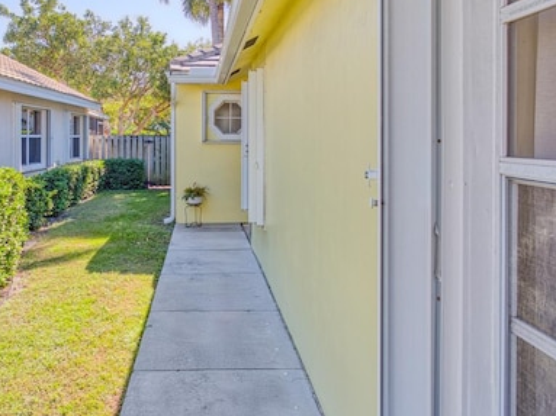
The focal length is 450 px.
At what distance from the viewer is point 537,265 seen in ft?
4.21

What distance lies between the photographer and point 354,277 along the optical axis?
240 cm

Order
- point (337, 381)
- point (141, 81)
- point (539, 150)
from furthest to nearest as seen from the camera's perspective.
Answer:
point (141, 81)
point (337, 381)
point (539, 150)

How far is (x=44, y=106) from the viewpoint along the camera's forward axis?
10.6 m

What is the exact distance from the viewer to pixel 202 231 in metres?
8.74

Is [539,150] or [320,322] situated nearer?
[539,150]

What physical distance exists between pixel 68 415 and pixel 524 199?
115 inches

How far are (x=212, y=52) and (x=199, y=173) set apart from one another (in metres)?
2.92

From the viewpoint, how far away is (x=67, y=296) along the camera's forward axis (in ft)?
16.2

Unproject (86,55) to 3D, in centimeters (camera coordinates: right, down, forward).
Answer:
(-1015, -807, 2229)

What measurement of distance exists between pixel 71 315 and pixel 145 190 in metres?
10.9

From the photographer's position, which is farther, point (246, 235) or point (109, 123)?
point (109, 123)

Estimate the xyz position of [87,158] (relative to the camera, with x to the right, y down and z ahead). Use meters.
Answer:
(-6.66, -1.72, 15.02)

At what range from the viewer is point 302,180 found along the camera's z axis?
3729mm

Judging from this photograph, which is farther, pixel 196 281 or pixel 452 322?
pixel 196 281

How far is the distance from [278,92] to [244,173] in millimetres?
2485

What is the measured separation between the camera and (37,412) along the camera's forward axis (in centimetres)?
291

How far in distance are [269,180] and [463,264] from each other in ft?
13.7

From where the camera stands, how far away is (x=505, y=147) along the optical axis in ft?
4.39

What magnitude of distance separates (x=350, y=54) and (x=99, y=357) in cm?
304

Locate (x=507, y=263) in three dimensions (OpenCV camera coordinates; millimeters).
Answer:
(629, 147, 1375)

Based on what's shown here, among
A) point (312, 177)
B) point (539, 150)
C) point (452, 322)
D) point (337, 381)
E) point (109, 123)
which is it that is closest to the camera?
point (539, 150)

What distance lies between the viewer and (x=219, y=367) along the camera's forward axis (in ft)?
12.0
